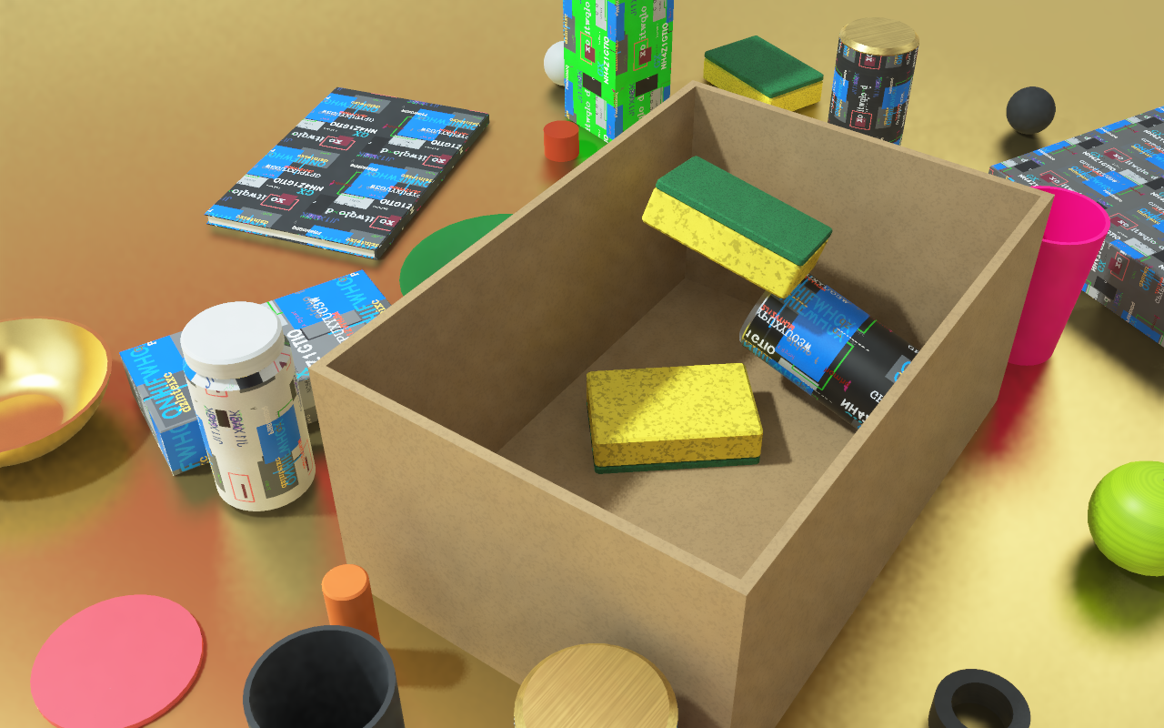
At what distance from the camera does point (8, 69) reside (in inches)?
49.78

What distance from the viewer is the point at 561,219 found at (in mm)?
790

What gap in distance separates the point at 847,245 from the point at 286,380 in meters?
0.39

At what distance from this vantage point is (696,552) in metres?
0.77

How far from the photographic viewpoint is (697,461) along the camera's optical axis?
81.8 cm

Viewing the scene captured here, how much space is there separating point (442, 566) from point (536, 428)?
19.3cm

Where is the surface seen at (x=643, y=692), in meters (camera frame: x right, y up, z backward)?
(0.028, -0.148, -0.564)

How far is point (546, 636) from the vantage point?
0.65 meters

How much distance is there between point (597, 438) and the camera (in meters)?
0.80

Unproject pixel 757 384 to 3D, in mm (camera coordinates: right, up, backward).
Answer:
(124, -15, -885)

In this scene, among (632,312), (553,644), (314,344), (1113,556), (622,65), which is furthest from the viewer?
(622,65)

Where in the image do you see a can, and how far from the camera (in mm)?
(874,77), 1033 mm

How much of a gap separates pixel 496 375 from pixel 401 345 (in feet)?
0.37

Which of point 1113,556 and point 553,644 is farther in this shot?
point 1113,556

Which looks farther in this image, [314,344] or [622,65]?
[622,65]

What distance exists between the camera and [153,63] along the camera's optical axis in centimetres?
127.3

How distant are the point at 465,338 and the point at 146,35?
2.521ft

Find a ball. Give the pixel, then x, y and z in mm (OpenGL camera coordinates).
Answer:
(1030, 110), at (404, 228, -1122)

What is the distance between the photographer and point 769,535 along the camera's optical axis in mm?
777
